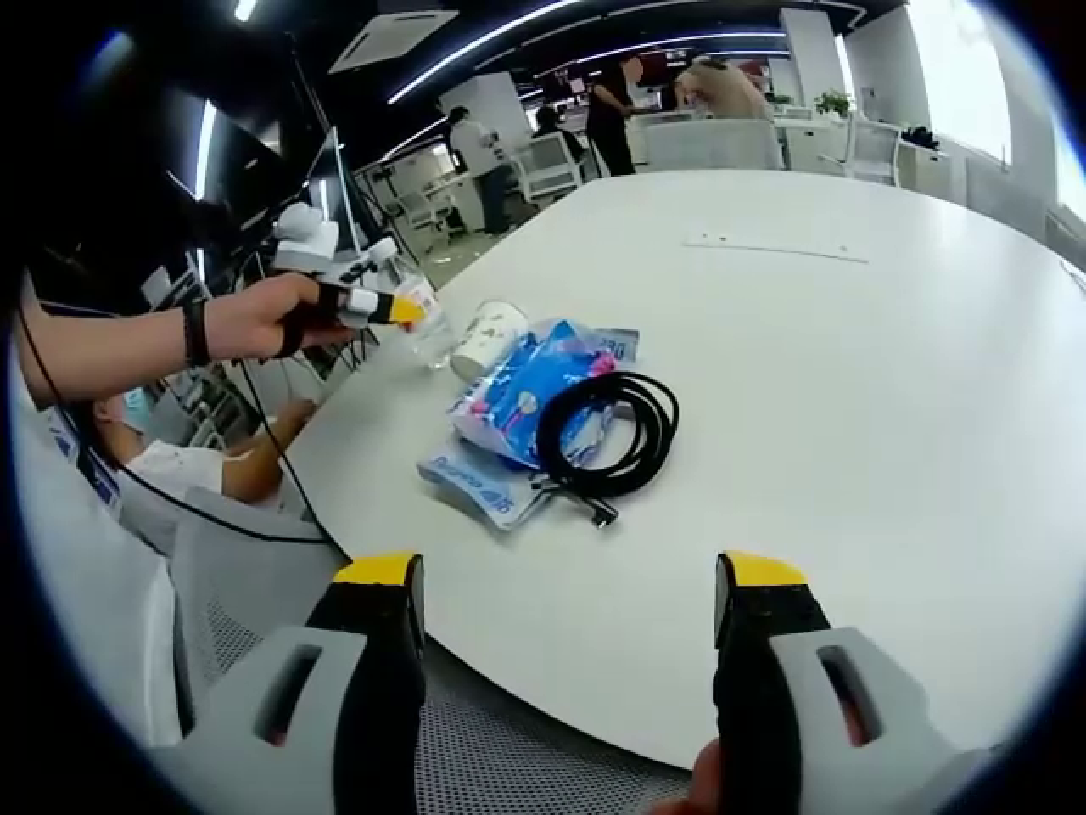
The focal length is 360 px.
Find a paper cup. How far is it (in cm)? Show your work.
Location: (499, 323)
Endpoints: (453, 371), (513, 308)
Size in pixels = sqrt((513 - 453)**2 + (371 - 308)**2) = 87 px
Actual size ~ 9.1 cm
Depth = focal length * actual size / size in pixels = 360 * 9.1 / 87 = 37.7 cm
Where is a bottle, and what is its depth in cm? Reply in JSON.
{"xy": [431, 335], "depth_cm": 41.4}
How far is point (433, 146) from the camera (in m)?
3.94
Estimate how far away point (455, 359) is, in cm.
35.8
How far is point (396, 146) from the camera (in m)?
3.87
